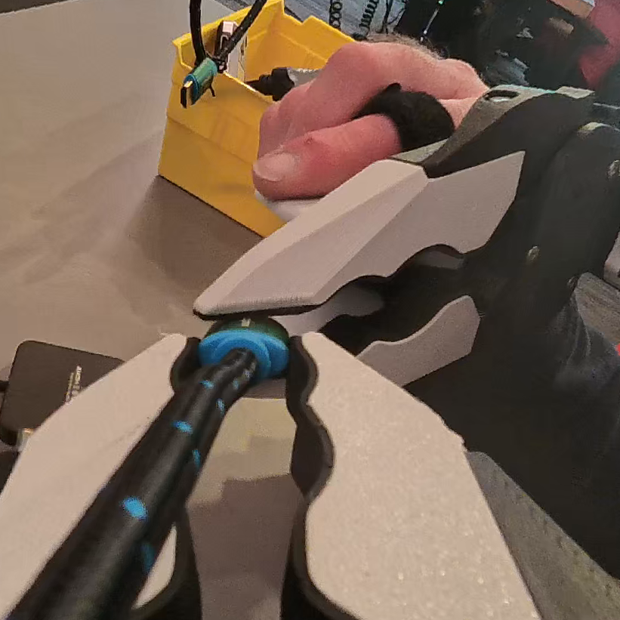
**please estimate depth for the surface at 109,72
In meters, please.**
0.590m

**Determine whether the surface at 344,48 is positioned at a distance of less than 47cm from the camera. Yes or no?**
Yes

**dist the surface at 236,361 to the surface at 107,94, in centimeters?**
52.0cm

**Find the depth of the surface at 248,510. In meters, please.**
0.312m

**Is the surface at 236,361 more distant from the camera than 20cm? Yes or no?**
No

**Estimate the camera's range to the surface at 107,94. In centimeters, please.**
56.1cm

